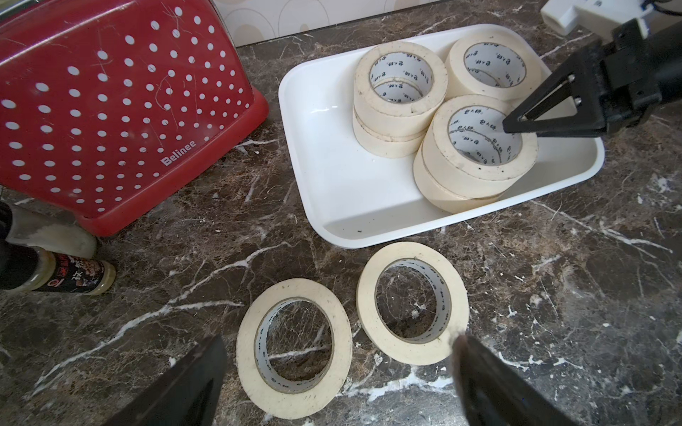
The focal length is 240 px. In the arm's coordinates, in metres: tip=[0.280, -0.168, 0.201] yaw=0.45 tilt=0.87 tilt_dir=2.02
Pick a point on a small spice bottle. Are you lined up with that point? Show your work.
Small spice bottle: at (73, 276)
Where the gripper would land if it went straight down: (339, 331)
Error right in the image ~ -0.279 m
Error up in the image ~ 0.049 m
Image right, in the arm's axes = (cos(yaw), sin(yaw)) = (cos(0.45), sin(0.45)) = (0.900, 0.435)
Image up, in the arm's axes = (-sin(yaw), cos(yaw)) = (-0.435, 0.900)
Move = error right * image right + error up * image up = -0.279 * (0.900, 0.435) + 0.049 * (-0.435, 0.900) = (-0.272, -0.077) m
Goal = tip + move = (0.280, -0.168) + (-0.272, -0.077) = (0.008, -0.245) m
Distance to move = sqrt((-0.272)**2 + (-0.077)**2) = 0.283 m
Lined up (within 0.02 m)? 0.283 >= 0.02, so no
